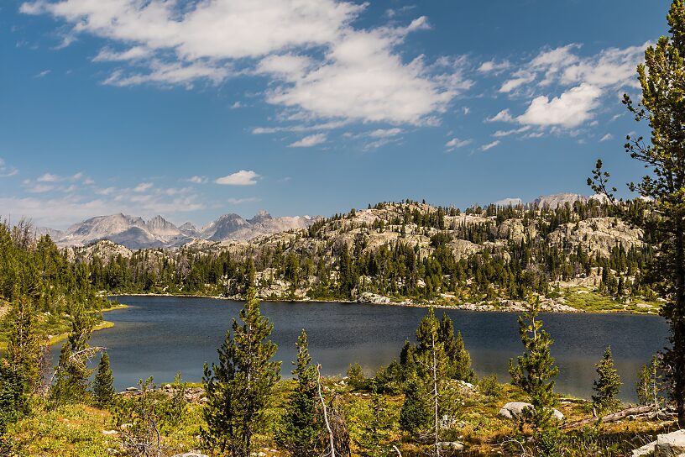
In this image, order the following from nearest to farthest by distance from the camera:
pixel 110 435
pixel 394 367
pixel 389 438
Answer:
pixel 110 435, pixel 389 438, pixel 394 367

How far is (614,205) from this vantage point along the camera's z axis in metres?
24.3

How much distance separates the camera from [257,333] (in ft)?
81.0

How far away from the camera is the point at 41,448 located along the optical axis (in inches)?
988

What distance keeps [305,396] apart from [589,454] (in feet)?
54.6

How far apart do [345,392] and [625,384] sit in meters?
48.2

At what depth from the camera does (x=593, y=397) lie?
48.4 metres

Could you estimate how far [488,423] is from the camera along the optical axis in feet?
133

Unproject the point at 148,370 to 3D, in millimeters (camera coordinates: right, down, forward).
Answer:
(-35361, 25891, 73938)

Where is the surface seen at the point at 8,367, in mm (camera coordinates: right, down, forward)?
(-27253, 11347, 33188)

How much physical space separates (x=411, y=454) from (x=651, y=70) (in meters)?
29.2

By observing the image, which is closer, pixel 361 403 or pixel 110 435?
pixel 110 435

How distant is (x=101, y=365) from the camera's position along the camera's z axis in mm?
46156

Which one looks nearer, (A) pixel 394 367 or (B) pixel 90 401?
(B) pixel 90 401

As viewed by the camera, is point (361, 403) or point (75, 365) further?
point (361, 403)

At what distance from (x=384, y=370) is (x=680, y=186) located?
48.5 meters

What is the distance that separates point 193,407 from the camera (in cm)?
4547

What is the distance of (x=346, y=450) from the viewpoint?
14422 mm

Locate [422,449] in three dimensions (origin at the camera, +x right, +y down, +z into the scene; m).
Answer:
(5.55, 15.30, 28.11)

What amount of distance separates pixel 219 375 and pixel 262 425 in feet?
12.6

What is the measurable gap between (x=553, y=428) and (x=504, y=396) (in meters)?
36.7

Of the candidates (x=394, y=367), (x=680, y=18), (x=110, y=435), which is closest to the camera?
(x=680, y=18)

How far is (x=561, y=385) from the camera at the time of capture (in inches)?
2657
